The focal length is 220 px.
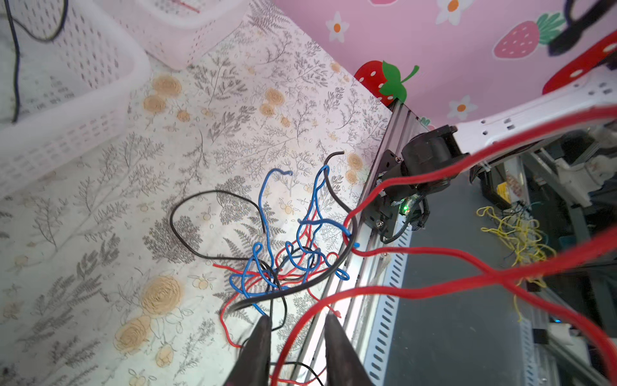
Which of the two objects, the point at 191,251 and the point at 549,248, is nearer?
the point at 191,251

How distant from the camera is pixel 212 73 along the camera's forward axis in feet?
1.249

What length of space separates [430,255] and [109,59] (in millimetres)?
576

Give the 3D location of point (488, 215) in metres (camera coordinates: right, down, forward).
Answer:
(0.508, 0.032, 0.579)

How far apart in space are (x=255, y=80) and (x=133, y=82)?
0.249 m

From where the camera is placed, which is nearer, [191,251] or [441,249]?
[191,251]

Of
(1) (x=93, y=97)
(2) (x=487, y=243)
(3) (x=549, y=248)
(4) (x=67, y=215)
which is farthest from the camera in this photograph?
(3) (x=549, y=248)

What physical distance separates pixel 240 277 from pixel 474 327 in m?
0.462

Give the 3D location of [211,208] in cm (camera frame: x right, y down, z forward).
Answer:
(-12.2, 0.8, 30.0)

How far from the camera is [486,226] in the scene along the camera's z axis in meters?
0.560

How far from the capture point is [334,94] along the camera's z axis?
504 mm

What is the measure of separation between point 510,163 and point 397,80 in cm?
54.0

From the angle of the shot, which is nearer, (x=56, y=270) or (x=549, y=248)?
(x=56, y=270)

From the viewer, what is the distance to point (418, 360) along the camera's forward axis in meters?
0.346

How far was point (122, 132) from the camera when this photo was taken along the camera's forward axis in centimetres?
28.7

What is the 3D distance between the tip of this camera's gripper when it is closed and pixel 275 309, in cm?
21.4

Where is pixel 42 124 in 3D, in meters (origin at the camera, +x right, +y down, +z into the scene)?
(-0.196, -0.057, 0.165)

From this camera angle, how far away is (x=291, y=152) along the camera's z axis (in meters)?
0.392

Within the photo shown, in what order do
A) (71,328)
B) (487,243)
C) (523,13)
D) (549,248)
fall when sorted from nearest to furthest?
(71,328), (523,13), (487,243), (549,248)

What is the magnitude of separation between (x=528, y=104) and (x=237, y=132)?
430 mm

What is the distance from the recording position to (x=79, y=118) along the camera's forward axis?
0.179 metres

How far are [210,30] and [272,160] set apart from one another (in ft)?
0.674

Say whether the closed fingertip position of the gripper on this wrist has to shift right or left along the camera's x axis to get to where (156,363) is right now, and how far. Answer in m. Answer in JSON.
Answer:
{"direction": "left", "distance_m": 0.148}

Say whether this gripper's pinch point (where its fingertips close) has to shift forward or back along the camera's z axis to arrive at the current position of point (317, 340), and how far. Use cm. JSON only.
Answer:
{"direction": "back", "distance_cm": 2.0}

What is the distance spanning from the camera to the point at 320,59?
529 millimetres

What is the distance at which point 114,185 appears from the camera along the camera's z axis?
262 millimetres

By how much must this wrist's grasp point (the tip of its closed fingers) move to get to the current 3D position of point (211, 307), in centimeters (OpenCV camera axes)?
(-10.5, 6.7, 16.6)
